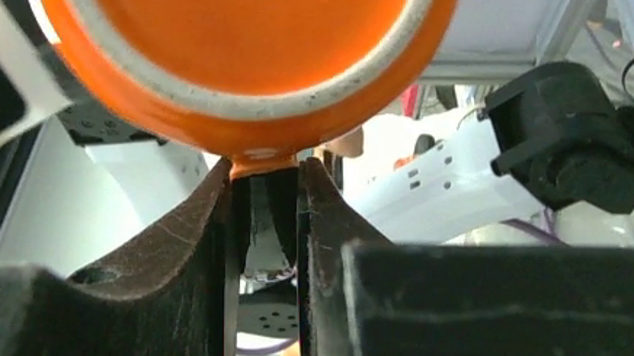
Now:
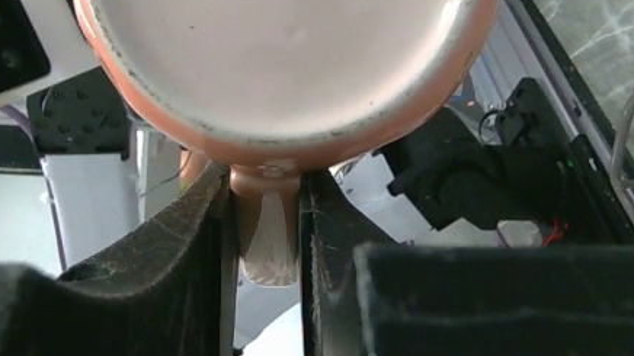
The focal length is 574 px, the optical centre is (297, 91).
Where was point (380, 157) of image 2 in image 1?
[485, 127]
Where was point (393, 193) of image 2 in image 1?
[497, 173]
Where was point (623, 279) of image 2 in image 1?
on the gripper
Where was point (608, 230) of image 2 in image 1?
out of view
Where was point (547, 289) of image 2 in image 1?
on the gripper
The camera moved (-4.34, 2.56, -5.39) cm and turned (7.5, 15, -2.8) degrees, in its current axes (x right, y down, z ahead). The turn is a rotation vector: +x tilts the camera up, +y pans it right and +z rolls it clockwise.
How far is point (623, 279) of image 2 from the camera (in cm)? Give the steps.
Same point in image 1: it moves with the camera, so can't triangulate
Estimated depth ≈ 3.3 cm
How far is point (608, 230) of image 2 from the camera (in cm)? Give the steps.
Same point in image 1: out of view, so can't triangulate
Estimated depth ≈ 41.0 cm
